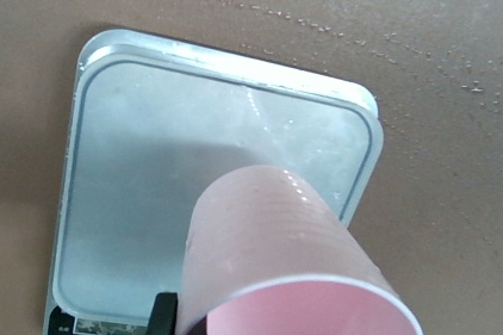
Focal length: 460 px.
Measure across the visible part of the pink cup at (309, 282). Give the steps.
Real span ≈ 7.6 cm
Opposite edges: (186, 244), (414, 315)
Apparent span = sqrt((414 - 186)^2 + (315 - 244)^2) = 239 px
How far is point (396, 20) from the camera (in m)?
0.23
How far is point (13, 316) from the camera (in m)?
0.29
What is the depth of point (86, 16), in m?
0.22
